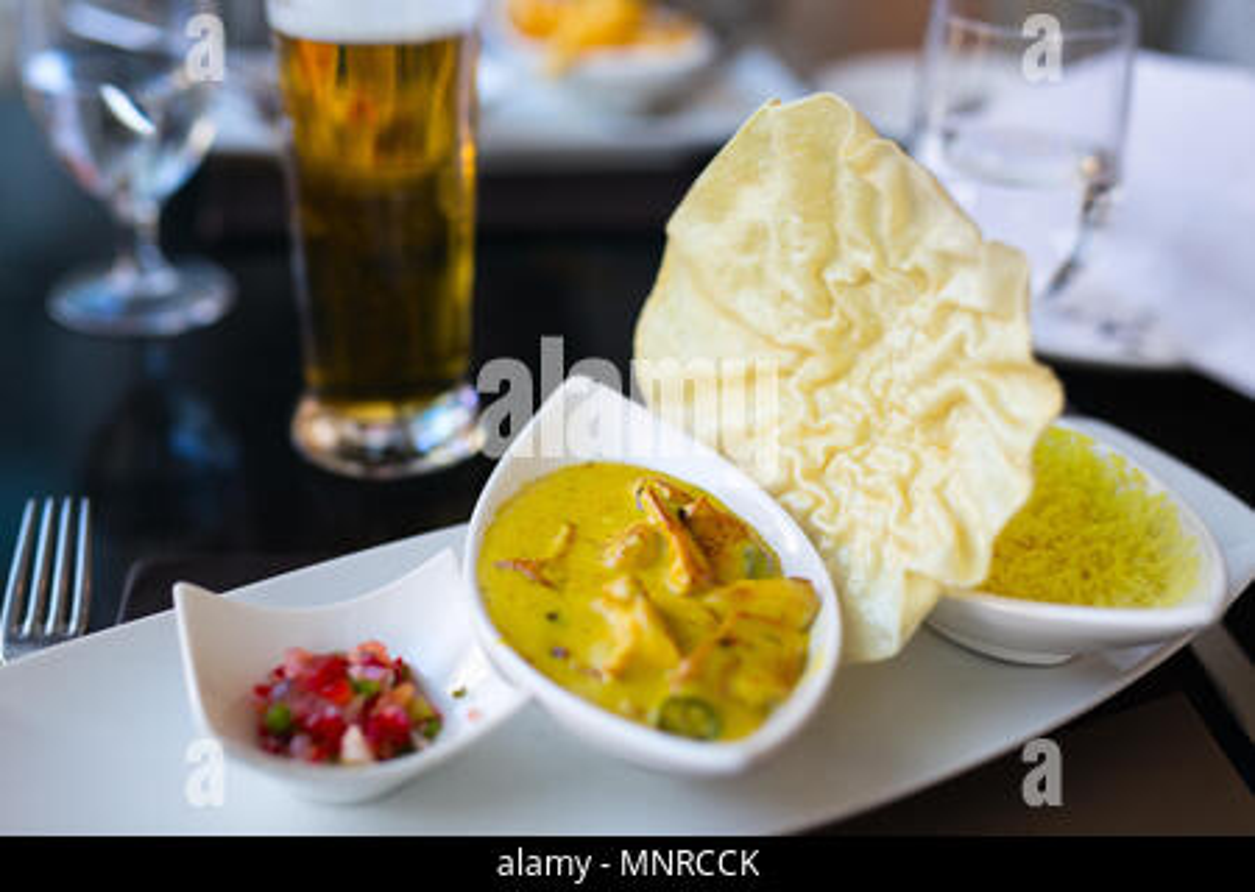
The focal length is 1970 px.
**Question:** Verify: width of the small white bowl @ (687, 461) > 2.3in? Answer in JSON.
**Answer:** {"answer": true}

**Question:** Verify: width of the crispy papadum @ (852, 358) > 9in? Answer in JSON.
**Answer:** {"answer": false}

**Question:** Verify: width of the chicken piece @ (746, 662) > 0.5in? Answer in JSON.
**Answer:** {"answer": true}

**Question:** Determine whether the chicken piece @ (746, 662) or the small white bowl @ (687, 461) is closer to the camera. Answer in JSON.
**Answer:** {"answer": "chicken piece"}

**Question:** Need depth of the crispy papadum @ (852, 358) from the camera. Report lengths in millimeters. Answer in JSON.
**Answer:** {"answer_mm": 643}

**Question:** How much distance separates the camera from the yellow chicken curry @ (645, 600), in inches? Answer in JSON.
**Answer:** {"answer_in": 23.1}

